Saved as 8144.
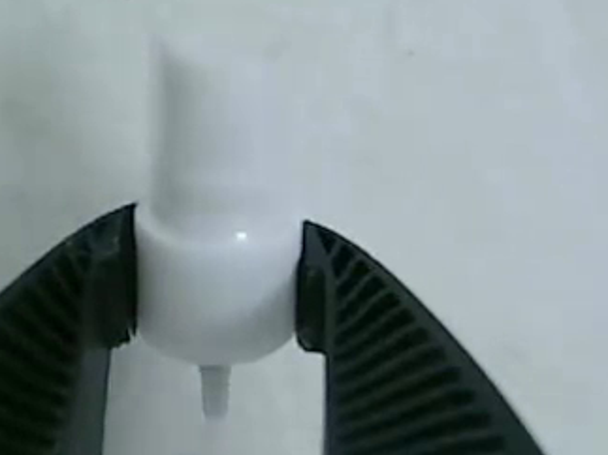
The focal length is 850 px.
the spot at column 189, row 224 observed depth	127 mm
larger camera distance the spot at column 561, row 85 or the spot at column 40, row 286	the spot at column 561, row 85
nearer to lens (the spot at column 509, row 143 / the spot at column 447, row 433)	the spot at column 447, row 433
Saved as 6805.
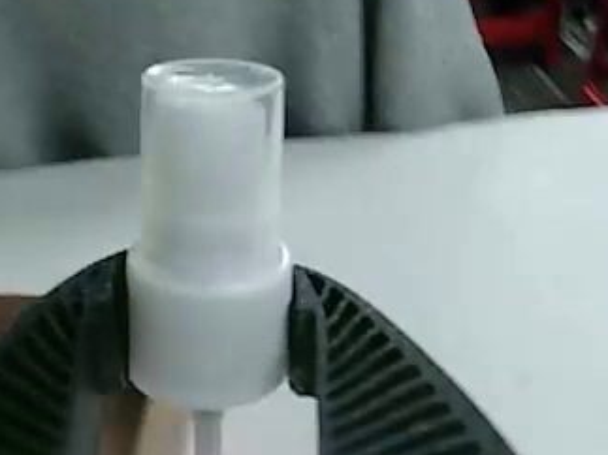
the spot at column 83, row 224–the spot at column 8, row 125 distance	79 mm
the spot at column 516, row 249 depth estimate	480 mm
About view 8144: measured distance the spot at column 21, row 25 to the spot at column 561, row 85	138 mm
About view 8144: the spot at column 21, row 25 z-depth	203 mm
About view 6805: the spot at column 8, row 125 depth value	505 mm
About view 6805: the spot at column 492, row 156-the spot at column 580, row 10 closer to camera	the spot at column 492, row 156
